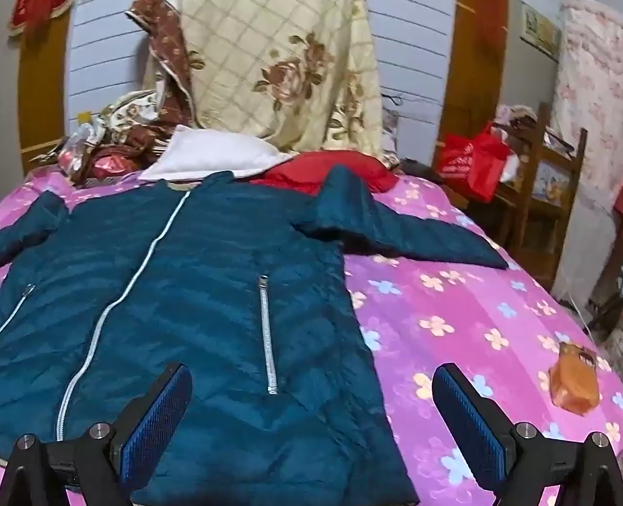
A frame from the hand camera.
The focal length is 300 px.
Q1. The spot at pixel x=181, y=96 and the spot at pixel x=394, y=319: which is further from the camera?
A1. spot at pixel x=181, y=96

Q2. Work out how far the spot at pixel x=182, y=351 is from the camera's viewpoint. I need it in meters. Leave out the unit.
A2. 0.222

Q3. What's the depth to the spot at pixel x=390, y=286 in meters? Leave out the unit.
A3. 0.383

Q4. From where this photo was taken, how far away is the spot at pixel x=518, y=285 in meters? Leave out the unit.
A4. 0.409

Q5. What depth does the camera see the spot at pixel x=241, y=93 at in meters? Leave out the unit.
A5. 0.997

